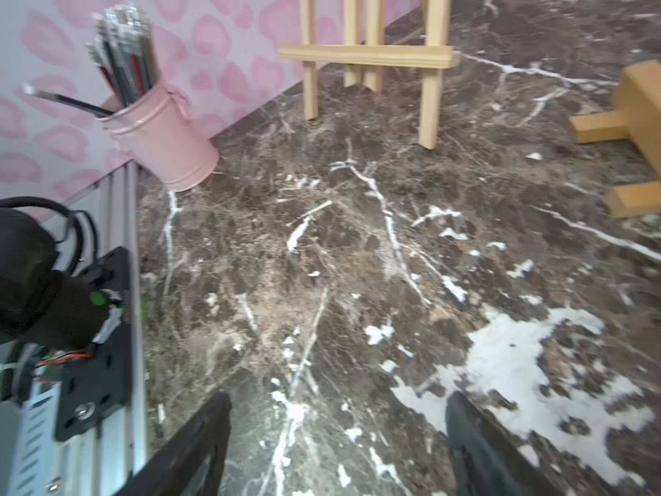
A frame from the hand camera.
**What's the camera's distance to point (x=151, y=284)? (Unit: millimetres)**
about 327 mm

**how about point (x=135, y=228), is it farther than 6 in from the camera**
yes

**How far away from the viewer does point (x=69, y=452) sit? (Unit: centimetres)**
about 25 cm

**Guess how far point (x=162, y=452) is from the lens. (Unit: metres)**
about 0.07 m

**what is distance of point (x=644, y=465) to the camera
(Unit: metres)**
about 0.14 m

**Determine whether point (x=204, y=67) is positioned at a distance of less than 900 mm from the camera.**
yes

